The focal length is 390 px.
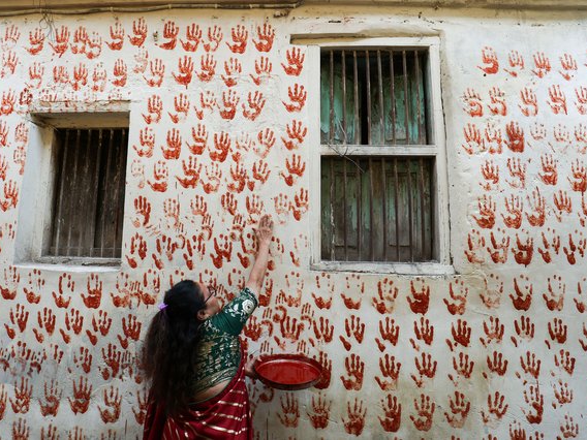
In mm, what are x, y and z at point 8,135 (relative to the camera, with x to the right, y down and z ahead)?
(-2257, -667, 3019)

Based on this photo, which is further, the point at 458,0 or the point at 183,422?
the point at 458,0

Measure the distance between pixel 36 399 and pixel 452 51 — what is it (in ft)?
13.2

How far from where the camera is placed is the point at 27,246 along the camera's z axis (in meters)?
3.00

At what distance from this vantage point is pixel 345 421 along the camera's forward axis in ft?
8.55

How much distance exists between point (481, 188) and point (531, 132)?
58 cm

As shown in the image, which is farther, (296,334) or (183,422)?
(296,334)

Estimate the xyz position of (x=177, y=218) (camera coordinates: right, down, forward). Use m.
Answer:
(-0.87, -0.01, 2.85)

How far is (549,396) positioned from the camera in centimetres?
259

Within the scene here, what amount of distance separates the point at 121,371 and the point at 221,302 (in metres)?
0.87

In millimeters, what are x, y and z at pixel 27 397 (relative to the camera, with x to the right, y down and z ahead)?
(-1922, 1279, 2752)

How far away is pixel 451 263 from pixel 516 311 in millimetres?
522

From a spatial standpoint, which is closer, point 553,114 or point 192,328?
point 192,328

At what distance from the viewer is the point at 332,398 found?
2.63 metres

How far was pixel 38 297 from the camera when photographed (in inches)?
111

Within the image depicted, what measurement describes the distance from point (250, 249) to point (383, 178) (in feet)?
3.78

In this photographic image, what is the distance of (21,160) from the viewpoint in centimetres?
299

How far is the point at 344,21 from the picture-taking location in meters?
3.04

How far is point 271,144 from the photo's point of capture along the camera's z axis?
9.51 ft

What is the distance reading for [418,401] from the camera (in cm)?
260

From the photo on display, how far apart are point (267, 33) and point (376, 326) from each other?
2.37 metres
